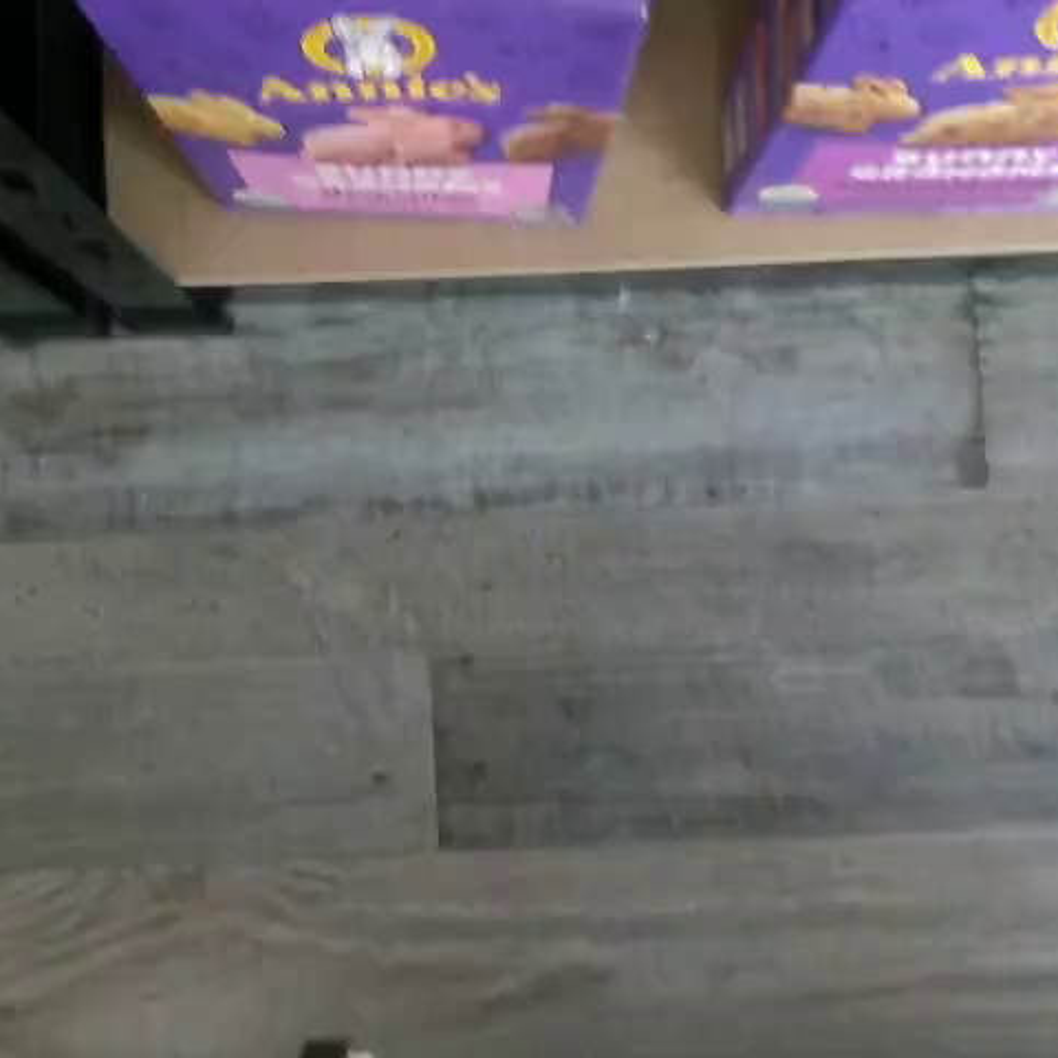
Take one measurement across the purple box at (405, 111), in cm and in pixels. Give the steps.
Physical size: about 13.6 cm
Endpoints: (157, 111), (620, 111)
Size in pixels = 620 - 157 = 463 px
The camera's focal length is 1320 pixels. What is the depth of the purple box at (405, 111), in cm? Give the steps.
Depth = focal length * physical size / size in pixels = 1320 * 13.6 / 463 = 38.8 cm
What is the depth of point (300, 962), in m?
0.571
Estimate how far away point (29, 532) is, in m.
0.586
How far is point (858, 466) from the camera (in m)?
0.570
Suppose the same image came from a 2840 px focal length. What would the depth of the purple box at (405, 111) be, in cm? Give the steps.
Depth = focal length * physical size / size in pixels = 2840 * 13.6 / 463 = 83.4 cm
